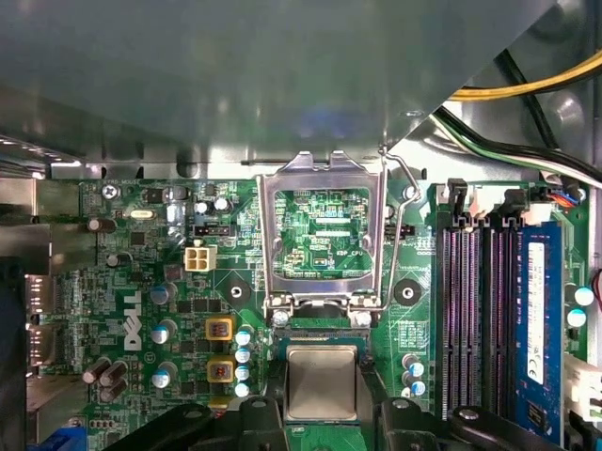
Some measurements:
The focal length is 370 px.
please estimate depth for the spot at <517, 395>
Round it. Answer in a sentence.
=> It's about 15cm away.
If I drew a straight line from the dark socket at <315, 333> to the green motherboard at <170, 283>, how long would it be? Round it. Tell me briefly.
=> About 7cm.
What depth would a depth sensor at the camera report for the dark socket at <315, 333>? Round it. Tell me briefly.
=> Around 16cm.
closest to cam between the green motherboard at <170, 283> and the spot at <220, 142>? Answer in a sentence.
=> The nearer one is the spot at <220, 142>.
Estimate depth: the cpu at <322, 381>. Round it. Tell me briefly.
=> Close to 16cm.
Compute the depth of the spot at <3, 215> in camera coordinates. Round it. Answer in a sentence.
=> It's about 13cm away.
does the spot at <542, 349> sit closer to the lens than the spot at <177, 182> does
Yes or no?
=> Yes.
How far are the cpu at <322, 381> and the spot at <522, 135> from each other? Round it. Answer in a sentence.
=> It comes to 14cm.
